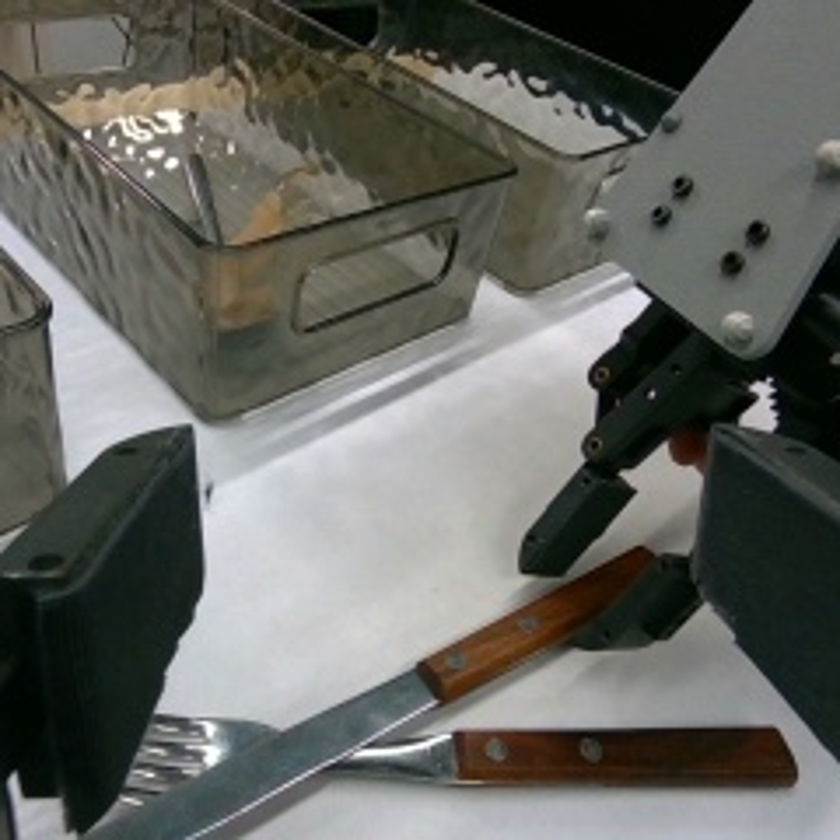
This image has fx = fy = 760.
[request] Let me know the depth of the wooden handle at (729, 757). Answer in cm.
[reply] 21.0
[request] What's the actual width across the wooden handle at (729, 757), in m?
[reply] 0.014
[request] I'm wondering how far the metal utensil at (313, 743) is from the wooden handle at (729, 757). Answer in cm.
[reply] 11.6
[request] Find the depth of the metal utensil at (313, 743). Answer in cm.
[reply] 19.7
